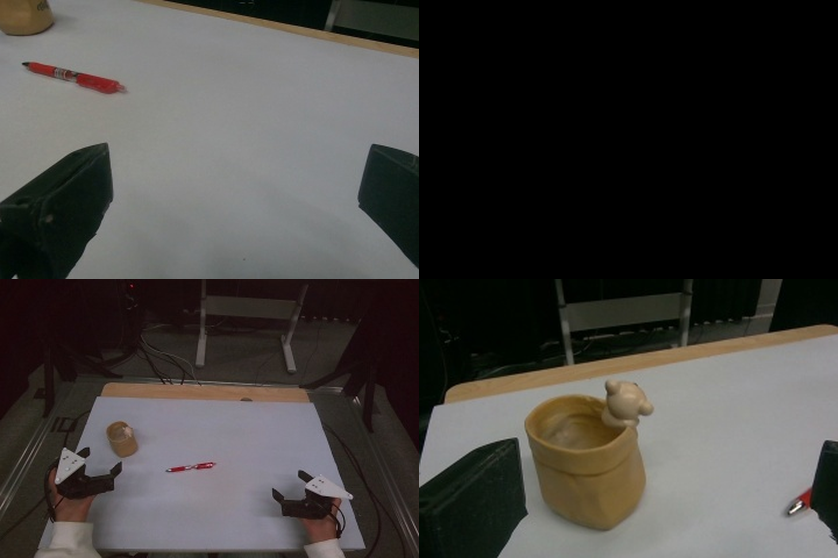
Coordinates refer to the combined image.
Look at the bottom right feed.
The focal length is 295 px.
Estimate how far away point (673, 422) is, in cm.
33.9
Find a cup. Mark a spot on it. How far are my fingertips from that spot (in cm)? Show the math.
Where the fingertips would meet: pixel (664, 458), depth ≈ 11.4 cm
Cup: pixel (585, 464), depth ≈ 18.5 cm
Forward = object depth − fingertip depth = 18.5 − 11.4 = 7.1 cm
Right of the fingertips ≈ -4.3 cm
Down from the fingertips ≈ 0.8 cm
Distance = √(forward² + right² + down²) = √(7.1² + (-4.3)² + 0.8²) = 8.3 cm
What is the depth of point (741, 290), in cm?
231.9
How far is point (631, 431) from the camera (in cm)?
20.0
